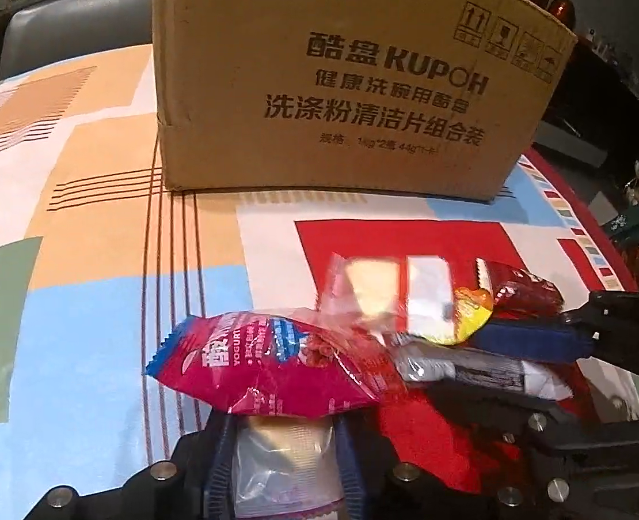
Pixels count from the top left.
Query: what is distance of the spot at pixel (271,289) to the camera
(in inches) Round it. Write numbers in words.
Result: six inches
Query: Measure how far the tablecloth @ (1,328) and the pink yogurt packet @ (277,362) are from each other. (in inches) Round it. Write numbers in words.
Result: five inches
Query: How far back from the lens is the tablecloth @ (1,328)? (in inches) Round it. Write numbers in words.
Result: four inches
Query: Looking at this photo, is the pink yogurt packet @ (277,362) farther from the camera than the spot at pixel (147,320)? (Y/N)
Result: N
